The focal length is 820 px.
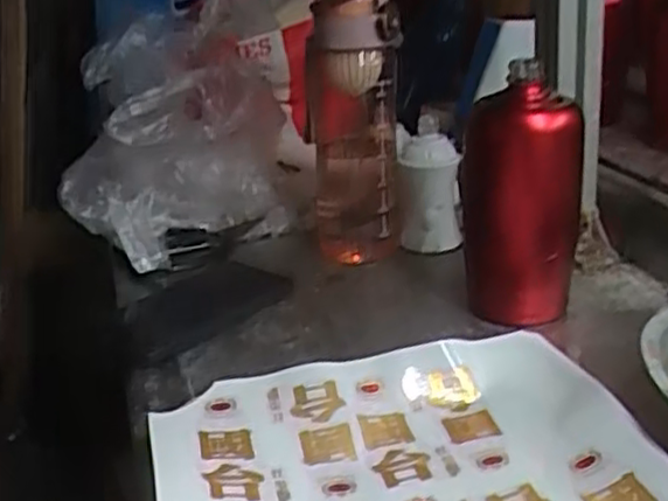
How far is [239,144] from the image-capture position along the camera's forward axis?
2.895 feet

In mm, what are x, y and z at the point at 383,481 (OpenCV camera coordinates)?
(28, 130, 457)

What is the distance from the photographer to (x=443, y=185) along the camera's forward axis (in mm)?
745

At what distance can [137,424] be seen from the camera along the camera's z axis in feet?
1.73

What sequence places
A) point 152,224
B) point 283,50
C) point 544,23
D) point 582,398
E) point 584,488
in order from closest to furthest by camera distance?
point 584,488
point 582,398
point 544,23
point 152,224
point 283,50

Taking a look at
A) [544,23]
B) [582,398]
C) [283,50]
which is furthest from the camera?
[283,50]

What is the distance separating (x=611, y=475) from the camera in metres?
0.44

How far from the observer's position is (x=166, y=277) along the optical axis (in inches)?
28.31

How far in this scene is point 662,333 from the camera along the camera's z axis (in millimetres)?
493

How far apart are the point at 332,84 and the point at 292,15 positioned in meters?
0.52

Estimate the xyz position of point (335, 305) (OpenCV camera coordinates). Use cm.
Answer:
(0.1, 4.4, 65.7)

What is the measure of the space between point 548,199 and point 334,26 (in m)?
0.24

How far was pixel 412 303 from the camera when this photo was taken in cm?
66.6

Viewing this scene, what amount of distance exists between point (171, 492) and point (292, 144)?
69.0cm

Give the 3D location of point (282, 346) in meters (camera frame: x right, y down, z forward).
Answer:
(-0.039, 0.071, 0.605)

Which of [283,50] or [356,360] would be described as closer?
[356,360]

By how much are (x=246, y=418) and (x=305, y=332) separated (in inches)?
5.07

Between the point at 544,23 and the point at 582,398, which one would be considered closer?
the point at 582,398

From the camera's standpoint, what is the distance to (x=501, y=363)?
0.54 m

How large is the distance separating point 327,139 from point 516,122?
24.1 centimetres

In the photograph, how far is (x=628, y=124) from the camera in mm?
1013

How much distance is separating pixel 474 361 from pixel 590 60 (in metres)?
0.29

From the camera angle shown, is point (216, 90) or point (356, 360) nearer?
point (356, 360)
